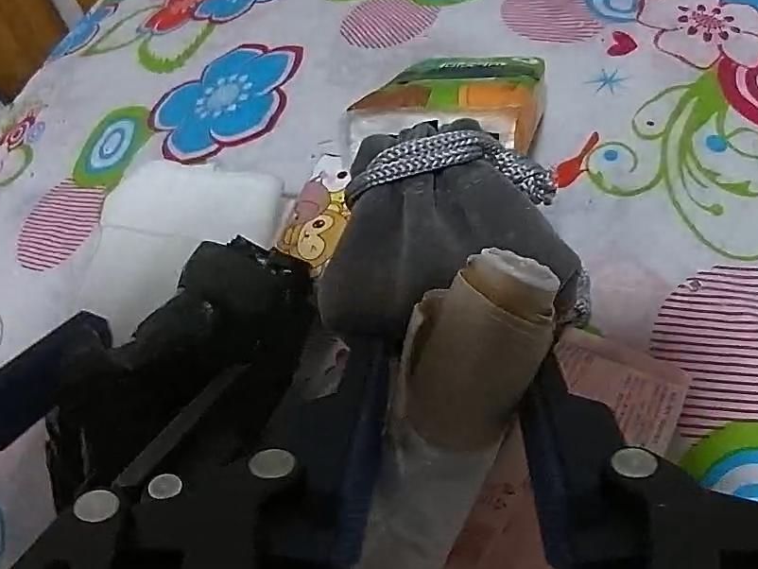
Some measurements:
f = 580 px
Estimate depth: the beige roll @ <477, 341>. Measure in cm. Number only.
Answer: 10
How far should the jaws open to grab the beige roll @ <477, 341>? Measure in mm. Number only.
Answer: 25
